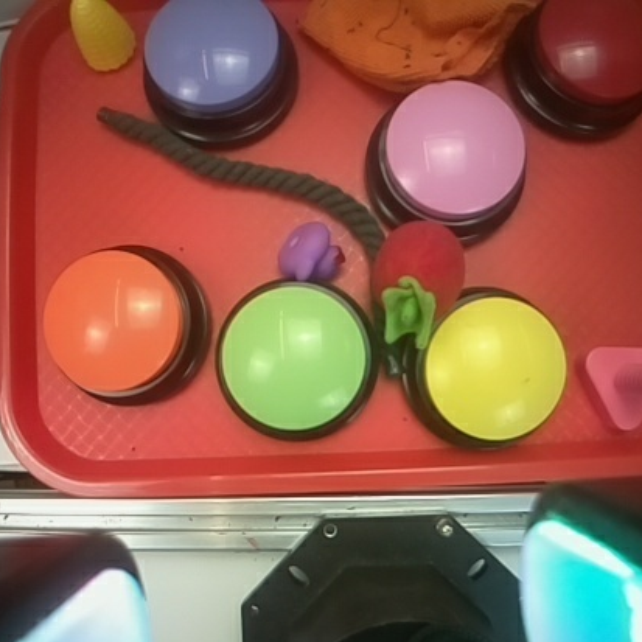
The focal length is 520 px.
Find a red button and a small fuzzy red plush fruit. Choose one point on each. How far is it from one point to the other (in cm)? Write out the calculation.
Red button: at (597, 52), depth ≈ 25.3 cm
Small fuzzy red plush fruit: at (418, 258), depth ≈ 23.4 cm
Difference across the image ≈ 15.2 cm
Depth difference = 25.3 − 23.4 = 1.9 cm
Straight-line distance = √(difference across the image² + depth difference²) = √(15.2² + 1.9²) = 15.3 cm
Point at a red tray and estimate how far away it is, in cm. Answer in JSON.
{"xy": [339, 464], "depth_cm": 27.8}
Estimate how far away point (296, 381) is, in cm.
24.9
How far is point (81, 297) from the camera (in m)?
0.251
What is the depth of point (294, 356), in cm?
24.8
